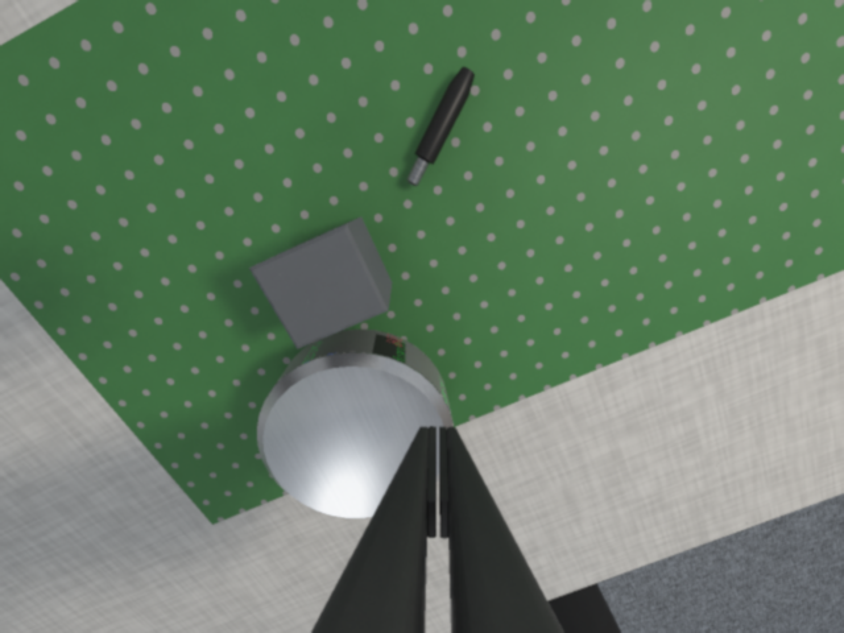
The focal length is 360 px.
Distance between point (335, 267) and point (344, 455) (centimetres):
8 cm
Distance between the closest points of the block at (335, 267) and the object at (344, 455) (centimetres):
1 cm
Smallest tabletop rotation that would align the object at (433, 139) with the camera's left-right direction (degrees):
61°
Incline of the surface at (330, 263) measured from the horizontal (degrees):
0°
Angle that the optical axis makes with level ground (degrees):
71°
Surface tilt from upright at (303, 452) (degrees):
90°
